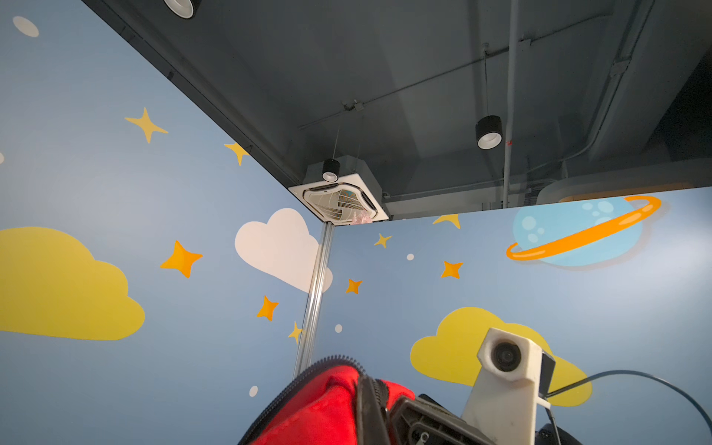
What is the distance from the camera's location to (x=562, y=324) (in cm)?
53.0

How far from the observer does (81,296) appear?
367mm

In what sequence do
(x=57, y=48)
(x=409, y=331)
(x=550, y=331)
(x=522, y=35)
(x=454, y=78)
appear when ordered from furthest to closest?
(x=454, y=78) → (x=522, y=35) → (x=409, y=331) → (x=550, y=331) → (x=57, y=48)

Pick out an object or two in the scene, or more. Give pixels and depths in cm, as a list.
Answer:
- toothed zipper tape [331,360]: 9.9 cm

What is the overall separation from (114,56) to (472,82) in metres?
2.587

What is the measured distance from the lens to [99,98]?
15.22 inches

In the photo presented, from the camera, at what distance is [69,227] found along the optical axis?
359mm

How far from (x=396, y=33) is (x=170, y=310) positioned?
2.386m

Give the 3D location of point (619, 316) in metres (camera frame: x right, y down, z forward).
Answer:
(0.535, 0.129, 0.493)

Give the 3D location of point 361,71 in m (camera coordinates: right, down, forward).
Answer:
(0.098, -1.490, 2.279)

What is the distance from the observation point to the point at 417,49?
2067 mm

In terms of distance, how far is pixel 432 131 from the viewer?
270.7cm

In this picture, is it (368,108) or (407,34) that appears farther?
(368,108)

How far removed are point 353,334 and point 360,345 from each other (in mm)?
35

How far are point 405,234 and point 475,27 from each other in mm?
2052

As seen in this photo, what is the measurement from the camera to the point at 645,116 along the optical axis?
5.924ft

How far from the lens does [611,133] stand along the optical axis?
1.950 meters

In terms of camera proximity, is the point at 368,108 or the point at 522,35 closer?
the point at 522,35
